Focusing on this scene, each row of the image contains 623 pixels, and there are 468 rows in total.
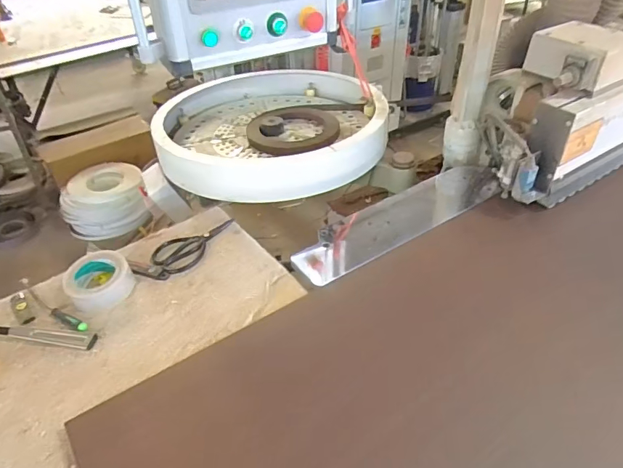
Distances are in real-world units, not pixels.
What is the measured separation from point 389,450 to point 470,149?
771 mm

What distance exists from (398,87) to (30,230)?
2.23 meters

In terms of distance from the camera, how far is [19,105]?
7.599ft

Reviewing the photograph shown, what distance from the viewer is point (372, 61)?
258.1 centimetres

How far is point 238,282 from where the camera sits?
2.875ft

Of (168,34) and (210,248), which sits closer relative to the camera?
(168,34)

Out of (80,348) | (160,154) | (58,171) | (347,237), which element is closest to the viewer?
(80,348)

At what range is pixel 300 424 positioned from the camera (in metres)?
0.62

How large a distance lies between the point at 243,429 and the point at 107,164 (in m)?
2.23

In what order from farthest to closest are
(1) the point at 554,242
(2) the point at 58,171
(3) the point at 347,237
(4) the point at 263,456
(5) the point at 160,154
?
(2) the point at 58,171 > (3) the point at 347,237 > (5) the point at 160,154 > (1) the point at 554,242 > (4) the point at 263,456

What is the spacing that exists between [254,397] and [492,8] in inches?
34.29

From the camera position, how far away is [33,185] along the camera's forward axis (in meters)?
2.50

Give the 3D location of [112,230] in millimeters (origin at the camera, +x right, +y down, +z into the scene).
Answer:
(-1036, -17, 2396)

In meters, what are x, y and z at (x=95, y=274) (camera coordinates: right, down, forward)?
(-0.415, 0.077, 0.882)

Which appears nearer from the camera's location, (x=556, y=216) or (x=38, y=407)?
(x=38, y=407)

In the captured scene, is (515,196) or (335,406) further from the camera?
(515,196)

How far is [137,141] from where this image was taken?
2508 millimetres

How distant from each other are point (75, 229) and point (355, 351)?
84.50 inches

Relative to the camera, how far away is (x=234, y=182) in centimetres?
114.1

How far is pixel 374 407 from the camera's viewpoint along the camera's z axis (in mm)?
639

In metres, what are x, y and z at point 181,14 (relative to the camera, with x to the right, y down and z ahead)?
(-0.231, -0.391, 0.820)

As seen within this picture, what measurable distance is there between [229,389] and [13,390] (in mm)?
358

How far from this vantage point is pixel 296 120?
4.553ft
